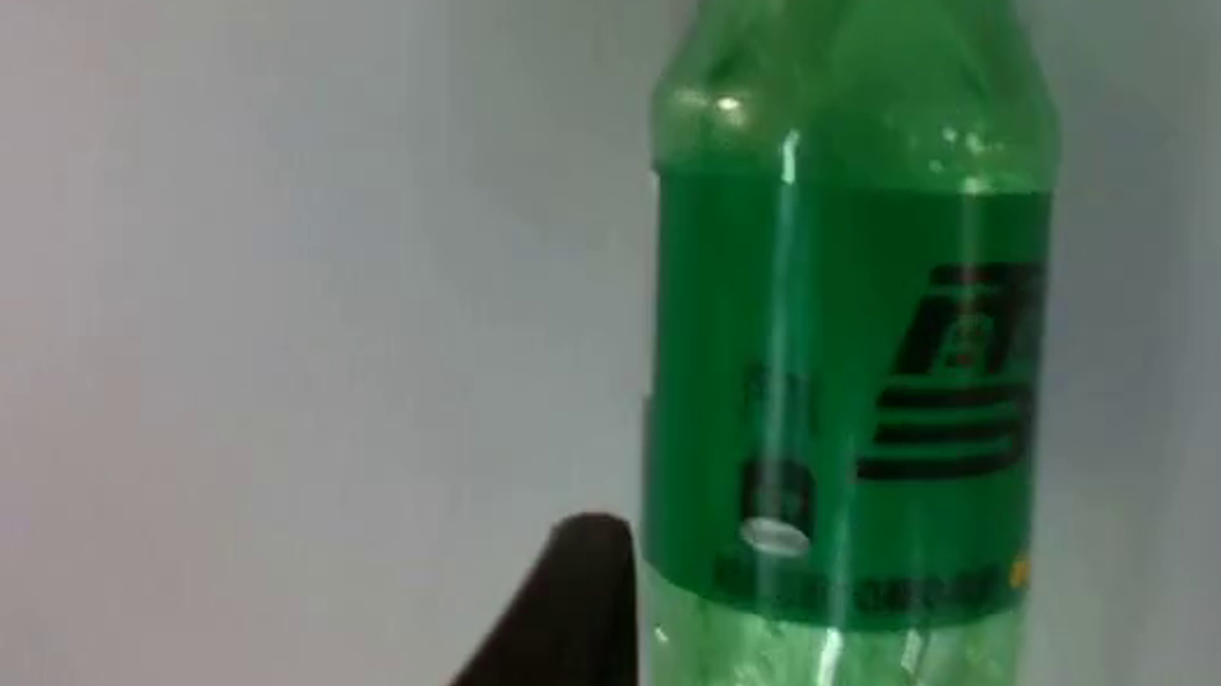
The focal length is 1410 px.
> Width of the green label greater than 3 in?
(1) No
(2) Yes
(1)
